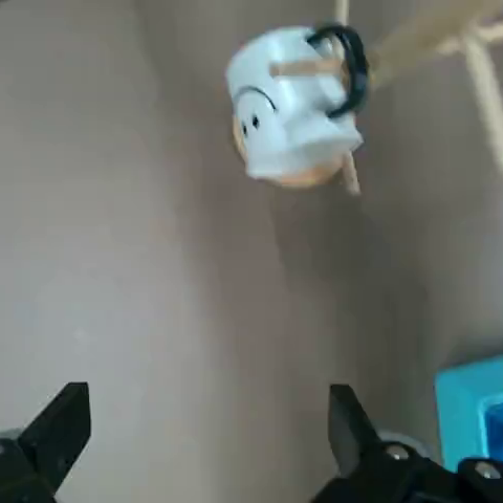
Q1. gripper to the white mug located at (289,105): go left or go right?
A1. right

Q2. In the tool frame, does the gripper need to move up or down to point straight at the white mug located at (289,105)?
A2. up

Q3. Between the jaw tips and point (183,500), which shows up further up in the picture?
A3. the jaw tips

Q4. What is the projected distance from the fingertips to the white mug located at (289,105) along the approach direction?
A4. about 14.9 centimeters

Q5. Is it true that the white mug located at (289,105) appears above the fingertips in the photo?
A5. yes

